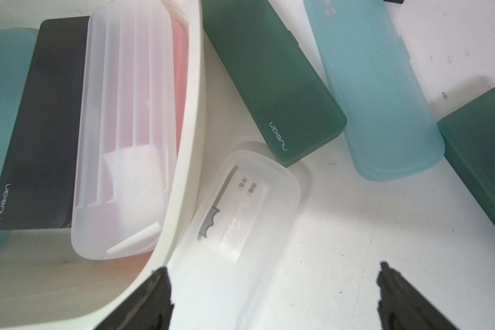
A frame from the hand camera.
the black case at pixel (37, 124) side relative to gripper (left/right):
left
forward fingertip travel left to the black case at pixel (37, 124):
13.6cm
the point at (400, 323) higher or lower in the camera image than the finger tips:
lower
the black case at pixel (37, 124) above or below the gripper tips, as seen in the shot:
above
